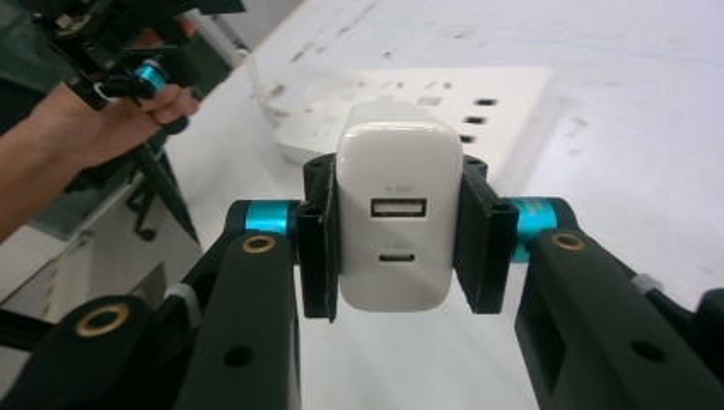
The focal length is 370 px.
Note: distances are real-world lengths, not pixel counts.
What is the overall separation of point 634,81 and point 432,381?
0.199 m

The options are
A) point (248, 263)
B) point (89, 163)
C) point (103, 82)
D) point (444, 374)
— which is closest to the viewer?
point (248, 263)

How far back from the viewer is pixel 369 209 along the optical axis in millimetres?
94

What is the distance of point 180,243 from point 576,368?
2023mm

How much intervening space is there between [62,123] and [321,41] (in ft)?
0.975

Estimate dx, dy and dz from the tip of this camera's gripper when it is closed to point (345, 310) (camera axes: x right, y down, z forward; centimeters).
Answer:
(-1.8, 5.8, 11.3)

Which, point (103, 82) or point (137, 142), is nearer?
point (103, 82)

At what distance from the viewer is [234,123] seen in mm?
471

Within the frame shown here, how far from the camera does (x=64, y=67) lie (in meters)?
0.226

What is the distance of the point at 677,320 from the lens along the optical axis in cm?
6.2

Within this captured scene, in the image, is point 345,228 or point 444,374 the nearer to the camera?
point 345,228

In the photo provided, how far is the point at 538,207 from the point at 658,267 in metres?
0.112

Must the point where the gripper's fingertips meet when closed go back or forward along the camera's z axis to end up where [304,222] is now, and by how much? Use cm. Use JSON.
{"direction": "back", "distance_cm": 3.4}

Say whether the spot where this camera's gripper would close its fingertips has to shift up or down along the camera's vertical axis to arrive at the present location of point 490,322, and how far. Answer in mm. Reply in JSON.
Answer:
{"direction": "down", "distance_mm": 50}

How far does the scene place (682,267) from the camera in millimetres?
151

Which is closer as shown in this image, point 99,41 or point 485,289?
point 485,289

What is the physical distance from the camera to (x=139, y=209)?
2.222 meters

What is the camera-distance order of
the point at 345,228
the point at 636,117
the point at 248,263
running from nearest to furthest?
the point at 248,263 < the point at 345,228 < the point at 636,117

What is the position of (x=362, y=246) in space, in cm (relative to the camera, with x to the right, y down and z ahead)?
(0.0, 1.1, 9.8)

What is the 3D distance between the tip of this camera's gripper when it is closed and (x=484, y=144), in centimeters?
11.3

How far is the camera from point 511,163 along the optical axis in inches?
7.64

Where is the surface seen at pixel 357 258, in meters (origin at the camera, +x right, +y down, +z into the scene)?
(-0.001, 0.014, 0.099)

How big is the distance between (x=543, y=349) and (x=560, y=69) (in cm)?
22.9

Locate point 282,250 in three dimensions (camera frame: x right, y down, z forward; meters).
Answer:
(-0.015, 0.009, 0.071)

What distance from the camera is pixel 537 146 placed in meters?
0.211

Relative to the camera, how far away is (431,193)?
3.63 inches

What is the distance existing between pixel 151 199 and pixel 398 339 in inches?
92.00
